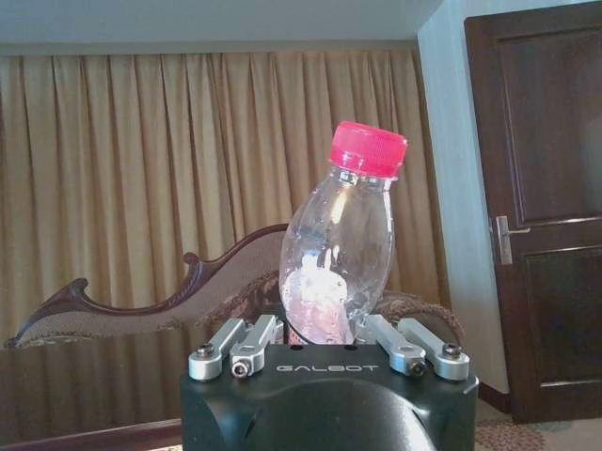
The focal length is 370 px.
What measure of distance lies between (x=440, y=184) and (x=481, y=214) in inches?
16.38

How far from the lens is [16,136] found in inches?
90.34

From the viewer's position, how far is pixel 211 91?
2482 mm

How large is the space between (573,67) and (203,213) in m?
2.167

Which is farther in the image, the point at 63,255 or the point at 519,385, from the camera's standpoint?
the point at 63,255

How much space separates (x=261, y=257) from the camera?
1922 millimetres

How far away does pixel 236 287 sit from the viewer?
1.853 meters

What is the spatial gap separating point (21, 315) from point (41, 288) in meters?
0.194

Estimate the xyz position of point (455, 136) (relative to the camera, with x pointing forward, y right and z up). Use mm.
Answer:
(2045, 885, 513)

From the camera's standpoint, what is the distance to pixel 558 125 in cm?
175.8

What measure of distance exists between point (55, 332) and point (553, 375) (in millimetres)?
2307

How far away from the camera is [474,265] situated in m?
1.977

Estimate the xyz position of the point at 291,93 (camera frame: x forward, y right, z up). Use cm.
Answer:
(261.1, -4.2, 96.1)

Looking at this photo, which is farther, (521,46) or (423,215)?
(423,215)

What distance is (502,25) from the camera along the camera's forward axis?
178.6 cm

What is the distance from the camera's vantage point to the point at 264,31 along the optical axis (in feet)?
7.346

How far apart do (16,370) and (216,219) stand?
1.841 meters

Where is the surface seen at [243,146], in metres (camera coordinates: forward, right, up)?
(2.515, -0.368, 0.564)

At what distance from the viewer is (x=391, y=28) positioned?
2.293m

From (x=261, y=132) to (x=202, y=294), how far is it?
124.1 centimetres

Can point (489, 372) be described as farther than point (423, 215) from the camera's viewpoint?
No
